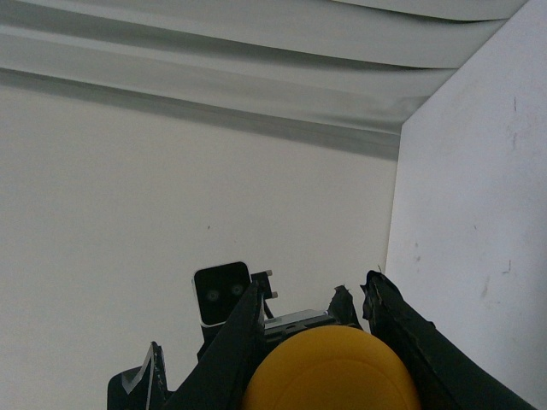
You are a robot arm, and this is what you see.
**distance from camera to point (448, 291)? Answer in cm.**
51.4 cm.

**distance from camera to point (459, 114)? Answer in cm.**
56.4 cm.

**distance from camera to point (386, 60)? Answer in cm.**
56.0 cm.

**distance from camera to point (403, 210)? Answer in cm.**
73.8 cm.

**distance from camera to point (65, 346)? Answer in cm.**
73.7 cm.

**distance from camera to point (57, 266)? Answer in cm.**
75.6 cm.

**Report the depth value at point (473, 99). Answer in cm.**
52.6 cm.

